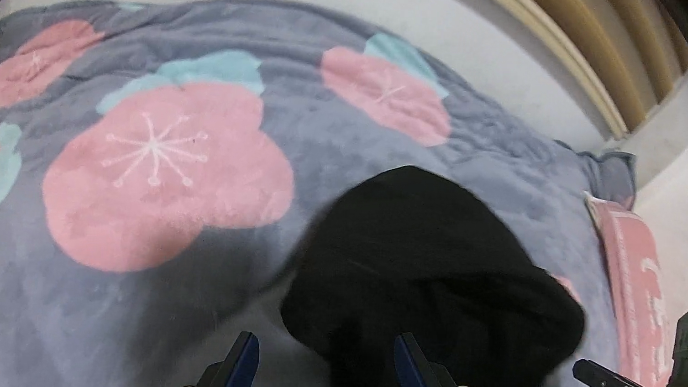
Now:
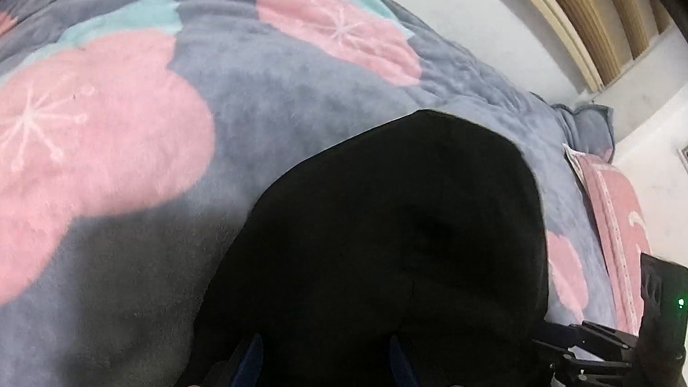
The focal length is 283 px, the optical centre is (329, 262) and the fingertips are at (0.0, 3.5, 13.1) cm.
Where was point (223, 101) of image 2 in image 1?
[300, 162]
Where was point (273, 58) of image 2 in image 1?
[334, 128]
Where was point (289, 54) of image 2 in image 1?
[345, 125]
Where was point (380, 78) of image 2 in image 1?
[412, 142]
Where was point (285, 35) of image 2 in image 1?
[342, 102]
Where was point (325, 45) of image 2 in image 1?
[372, 111]
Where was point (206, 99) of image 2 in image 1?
[289, 159]
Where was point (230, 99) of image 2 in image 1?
[305, 160]
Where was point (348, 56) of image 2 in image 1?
[390, 121]
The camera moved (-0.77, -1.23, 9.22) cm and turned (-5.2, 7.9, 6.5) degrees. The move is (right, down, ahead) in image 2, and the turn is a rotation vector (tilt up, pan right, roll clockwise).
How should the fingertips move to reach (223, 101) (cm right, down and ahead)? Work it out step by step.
In image 1: (300, 162)
Lens distortion: too large to triangulate
Depth by eye ≈ 14.6 cm
Right of the camera ≈ -6.6 cm
Down from the camera ≈ -9.9 cm
Offset = (right, down, depth) - fingertips = (-6.6, -9.9, 14.6) - (0.0, 3.5, 13.1) = (-6.6, -13.4, 1.5) cm
Between the fingers? no
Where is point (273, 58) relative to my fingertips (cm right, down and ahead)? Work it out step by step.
In image 1: (334, 128)
Lens distortion: too large to triangulate
Depth by eye ≈ 17.9 cm
Right of the camera ≈ -4.5 cm
Down from the camera ≈ -16.3 cm
Offset = (right, down, depth) - fingertips = (-4.5, -16.3, 17.9) - (0.0, 3.5, 13.1) = (-4.5, -19.8, 4.8) cm
Between the fingers? no
